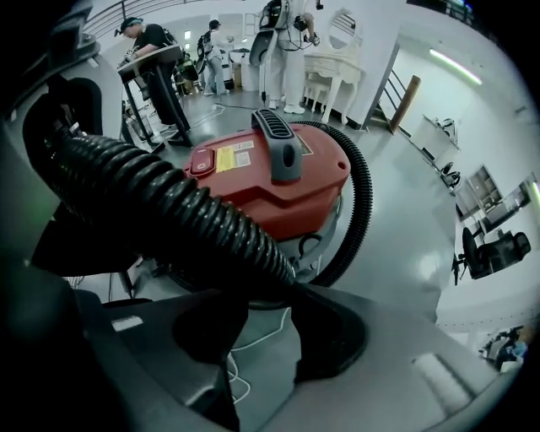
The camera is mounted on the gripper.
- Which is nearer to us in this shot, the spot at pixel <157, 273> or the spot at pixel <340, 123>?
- The spot at pixel <157, 273>
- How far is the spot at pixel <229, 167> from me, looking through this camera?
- 15.2 centimeters
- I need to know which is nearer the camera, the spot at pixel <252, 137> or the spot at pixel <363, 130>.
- The spot at pixel <252, 137>
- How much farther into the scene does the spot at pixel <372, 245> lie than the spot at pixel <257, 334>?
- 18.2 centimeters
